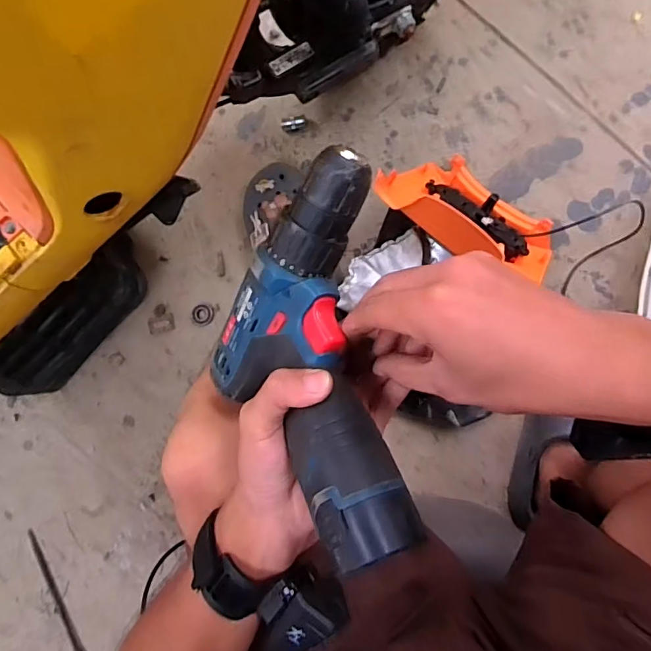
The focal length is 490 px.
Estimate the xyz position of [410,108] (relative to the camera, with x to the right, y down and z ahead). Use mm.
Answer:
(132, -336, 762)

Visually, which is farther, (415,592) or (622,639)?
(415,592)

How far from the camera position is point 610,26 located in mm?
730

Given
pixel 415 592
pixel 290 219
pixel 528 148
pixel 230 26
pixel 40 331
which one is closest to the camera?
pixel 290 219

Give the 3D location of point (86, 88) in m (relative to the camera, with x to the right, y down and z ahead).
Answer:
(-0.167, -0.166, 0.345)

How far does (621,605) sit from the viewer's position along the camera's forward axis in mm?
320

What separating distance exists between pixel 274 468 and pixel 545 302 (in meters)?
0.171

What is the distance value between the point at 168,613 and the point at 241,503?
10.1 centimetres

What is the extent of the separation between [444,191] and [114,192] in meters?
0.446

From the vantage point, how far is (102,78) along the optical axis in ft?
1.121

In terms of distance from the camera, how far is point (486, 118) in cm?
74.8

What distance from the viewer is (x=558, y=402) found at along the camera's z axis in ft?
0.735

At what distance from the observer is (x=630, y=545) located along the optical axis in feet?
1.078

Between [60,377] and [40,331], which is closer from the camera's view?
[40,331]

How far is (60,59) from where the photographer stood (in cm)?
30.7

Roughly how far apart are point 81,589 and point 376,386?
69.5cm

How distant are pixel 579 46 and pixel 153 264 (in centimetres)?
73.0

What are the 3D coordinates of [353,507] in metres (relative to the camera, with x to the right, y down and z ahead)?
(0.014, 0.092, 0.249)

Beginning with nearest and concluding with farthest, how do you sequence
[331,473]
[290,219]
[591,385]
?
[591,385]
[331,473]
[290,219]

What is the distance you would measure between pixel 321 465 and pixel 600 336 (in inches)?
5.80

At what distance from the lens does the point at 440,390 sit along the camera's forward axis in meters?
0.256

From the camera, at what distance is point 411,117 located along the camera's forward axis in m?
0.761

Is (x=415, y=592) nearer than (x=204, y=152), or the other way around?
(x=415, y=592)
